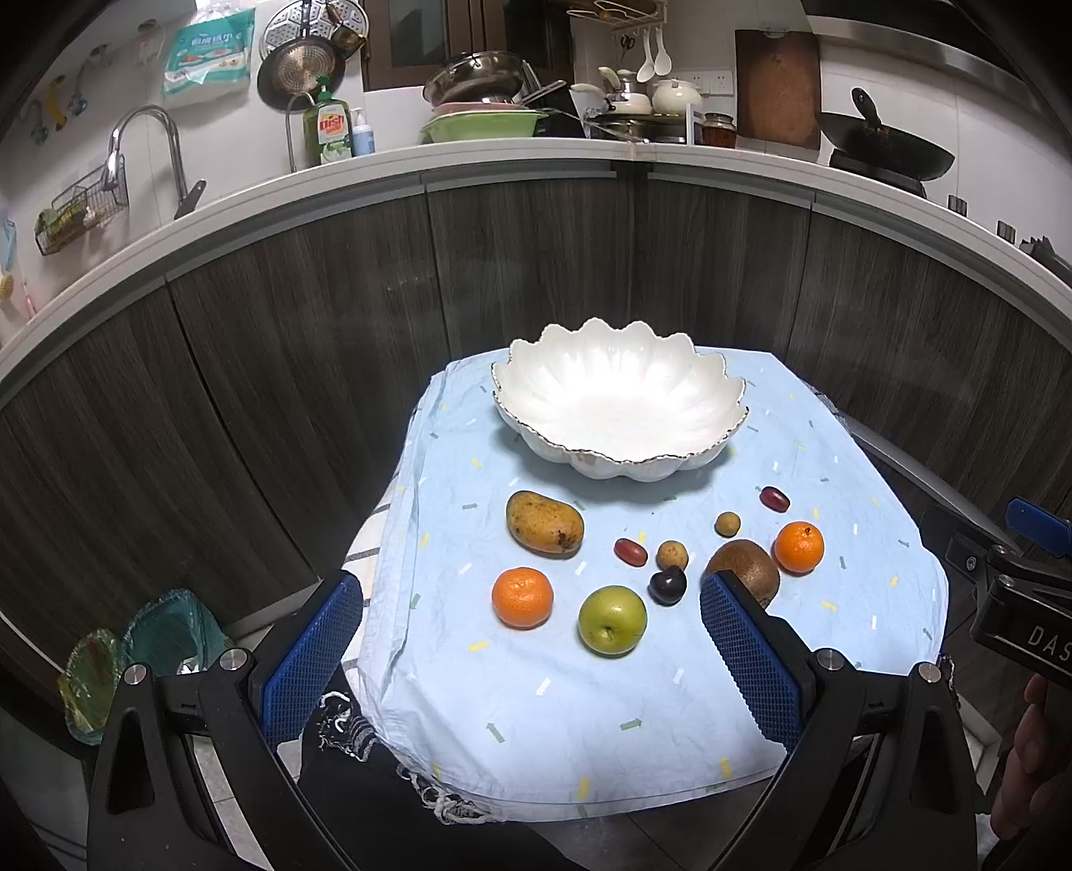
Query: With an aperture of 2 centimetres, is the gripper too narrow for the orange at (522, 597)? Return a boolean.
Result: true
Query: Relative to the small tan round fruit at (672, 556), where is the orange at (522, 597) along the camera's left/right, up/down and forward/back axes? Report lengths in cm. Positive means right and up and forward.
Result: (-11.7, -1.9, -3.1)
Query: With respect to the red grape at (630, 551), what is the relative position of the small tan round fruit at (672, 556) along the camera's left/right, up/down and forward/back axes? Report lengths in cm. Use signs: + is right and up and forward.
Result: (3.0, -0.2, -1.8)
